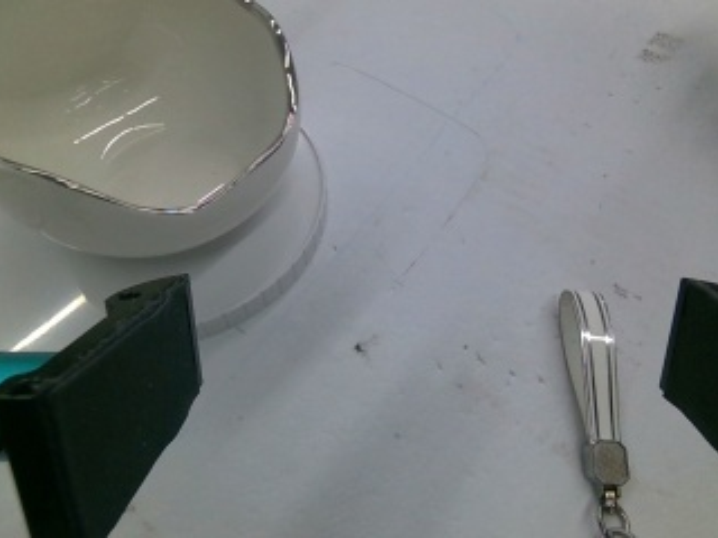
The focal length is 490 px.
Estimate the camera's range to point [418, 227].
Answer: Approx. 27.1 cm
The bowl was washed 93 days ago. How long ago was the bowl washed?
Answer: 93 days ago
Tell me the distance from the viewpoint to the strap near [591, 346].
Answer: Approx. 21.9 cm
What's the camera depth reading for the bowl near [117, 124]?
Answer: Approx. 24.9 cm
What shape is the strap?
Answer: The strap is a long, narrow loop.
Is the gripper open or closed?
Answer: The gripper is open.
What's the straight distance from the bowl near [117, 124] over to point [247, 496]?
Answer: Approx. 18.9 cm
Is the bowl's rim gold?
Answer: No, the bowl's rim is silver.
